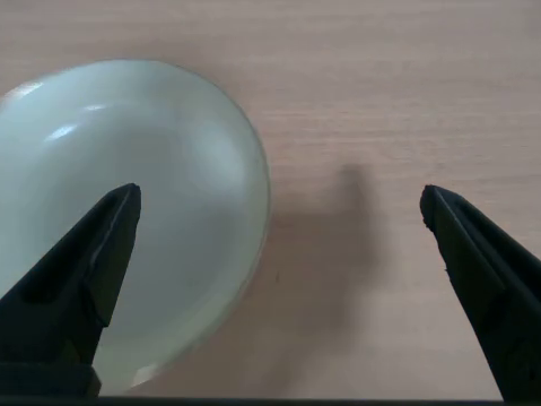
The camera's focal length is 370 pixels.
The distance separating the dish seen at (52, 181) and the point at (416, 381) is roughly 185 millimeters.
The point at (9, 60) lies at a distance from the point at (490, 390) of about 298 millimeters.
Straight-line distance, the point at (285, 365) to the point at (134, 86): 151 millimeters.
